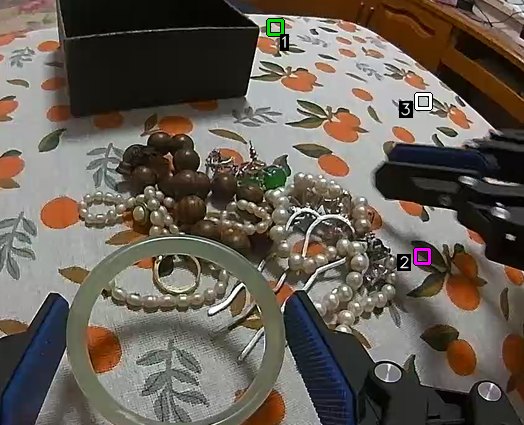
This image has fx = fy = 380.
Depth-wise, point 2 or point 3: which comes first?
I'd say point 2.
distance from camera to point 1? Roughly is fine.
I'd estimate 39 centimeters.
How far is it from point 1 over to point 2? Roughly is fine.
I get 31 centimeters.
